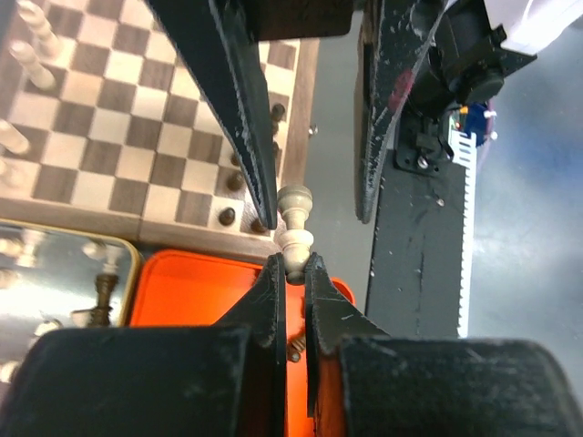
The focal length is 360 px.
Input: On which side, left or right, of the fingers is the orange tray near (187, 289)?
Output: left
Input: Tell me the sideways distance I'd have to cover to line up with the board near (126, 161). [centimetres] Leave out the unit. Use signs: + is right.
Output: -15.6
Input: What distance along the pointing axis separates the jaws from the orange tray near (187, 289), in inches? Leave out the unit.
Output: 3.3
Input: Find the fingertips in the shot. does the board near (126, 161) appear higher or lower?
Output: higher
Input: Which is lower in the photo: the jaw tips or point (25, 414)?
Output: point (25, 414)
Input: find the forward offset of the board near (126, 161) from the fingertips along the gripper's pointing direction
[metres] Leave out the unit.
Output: 0.163
